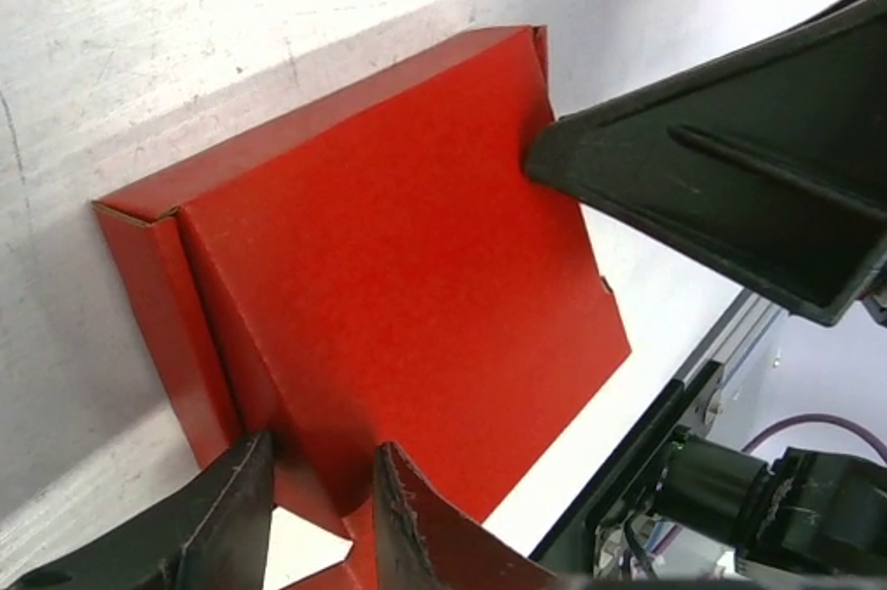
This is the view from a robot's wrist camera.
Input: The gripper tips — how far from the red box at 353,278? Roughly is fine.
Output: I'd put it at 4 cm.
